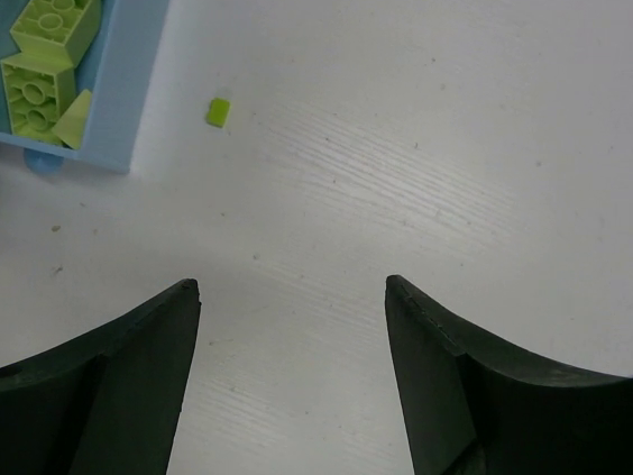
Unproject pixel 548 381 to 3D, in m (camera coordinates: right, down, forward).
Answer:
(0.033, 0.020, 0.063)

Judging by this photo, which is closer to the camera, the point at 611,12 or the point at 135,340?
the point at 135,340

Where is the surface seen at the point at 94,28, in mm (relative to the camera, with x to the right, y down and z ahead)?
(-136, -129, 265)

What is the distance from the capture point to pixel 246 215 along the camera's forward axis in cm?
29.0

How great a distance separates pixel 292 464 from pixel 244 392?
59 mm

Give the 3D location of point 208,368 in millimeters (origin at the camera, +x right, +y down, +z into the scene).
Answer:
(-71, 86, 291)

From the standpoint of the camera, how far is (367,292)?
0.30 metres

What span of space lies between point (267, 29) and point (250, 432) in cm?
26.7

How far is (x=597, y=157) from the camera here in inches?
12.26

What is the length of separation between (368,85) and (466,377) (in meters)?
0.25

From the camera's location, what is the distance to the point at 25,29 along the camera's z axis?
0.25 metres

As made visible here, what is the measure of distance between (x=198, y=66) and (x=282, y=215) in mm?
111

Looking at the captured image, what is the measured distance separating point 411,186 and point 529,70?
117 millimetres

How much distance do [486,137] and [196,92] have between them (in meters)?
0.20

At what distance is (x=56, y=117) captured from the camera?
0.26 m

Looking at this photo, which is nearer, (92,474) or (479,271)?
(92,474)

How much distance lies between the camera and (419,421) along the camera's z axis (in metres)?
0.11

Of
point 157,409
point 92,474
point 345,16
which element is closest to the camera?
point 92,474

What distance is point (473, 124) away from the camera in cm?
30.2

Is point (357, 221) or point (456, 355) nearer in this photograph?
point (456, 355)

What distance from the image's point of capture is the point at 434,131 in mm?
300

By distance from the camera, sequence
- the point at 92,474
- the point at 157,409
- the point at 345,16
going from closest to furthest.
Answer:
the point at 92,474
the point at 157,409
the point at 345,16

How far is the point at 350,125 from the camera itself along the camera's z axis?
29.4 centimetres
